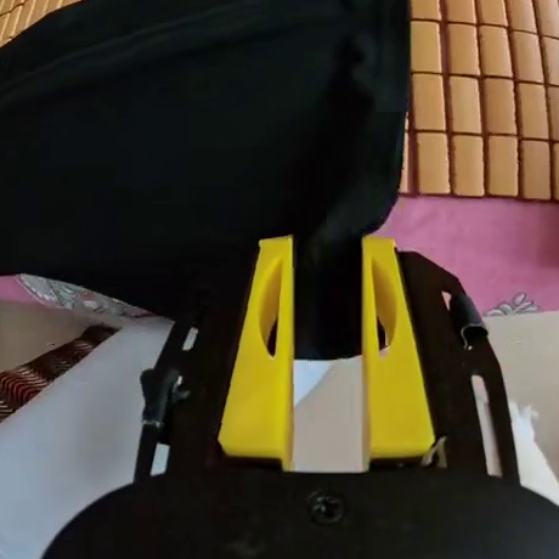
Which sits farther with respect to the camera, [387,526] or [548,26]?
[548,26]

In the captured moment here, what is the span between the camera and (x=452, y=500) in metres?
0.044

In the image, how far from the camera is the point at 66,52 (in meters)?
0.208

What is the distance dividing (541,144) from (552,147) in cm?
1.0

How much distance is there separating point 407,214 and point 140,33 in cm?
22.6

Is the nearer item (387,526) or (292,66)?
(387,526)

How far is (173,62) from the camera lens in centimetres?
19.2

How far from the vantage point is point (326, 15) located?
170mm

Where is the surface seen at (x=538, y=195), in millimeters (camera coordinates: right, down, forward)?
(168, -51, 173)

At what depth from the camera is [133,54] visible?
191 millimetres

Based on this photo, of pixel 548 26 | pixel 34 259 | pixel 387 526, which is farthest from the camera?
pixel 34 259

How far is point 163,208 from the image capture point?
0.215 metres

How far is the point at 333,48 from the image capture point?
6.93 inches

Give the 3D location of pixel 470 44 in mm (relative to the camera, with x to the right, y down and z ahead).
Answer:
(124, -154, 164)

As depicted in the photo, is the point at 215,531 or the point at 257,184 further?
the point at 257,184

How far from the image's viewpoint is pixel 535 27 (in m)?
0.149

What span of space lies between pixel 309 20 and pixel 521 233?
198 mm

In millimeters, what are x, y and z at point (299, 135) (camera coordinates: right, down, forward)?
(11, -86, 190)

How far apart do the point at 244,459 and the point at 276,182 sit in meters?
0.166

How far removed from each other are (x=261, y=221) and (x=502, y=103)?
17.7 cm

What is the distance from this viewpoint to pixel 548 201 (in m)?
0.174

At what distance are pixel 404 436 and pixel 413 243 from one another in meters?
0.165

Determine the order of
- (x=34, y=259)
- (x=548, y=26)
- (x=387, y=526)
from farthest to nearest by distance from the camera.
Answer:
1. (x=34, y=259)
2. (x=548, y=26)
3. (x=387, y=526)
